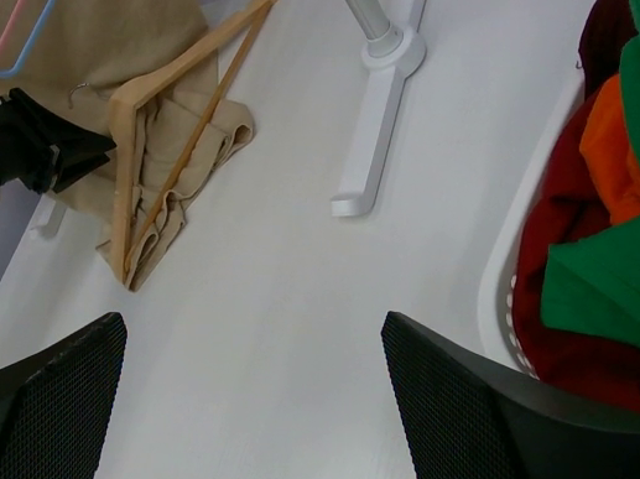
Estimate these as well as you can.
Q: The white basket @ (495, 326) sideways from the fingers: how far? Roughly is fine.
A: The off-center distance of the white basket @ (495, 326) from the gripper centerline is 0.13 meters right.
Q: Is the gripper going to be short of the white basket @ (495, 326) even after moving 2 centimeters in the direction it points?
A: yes
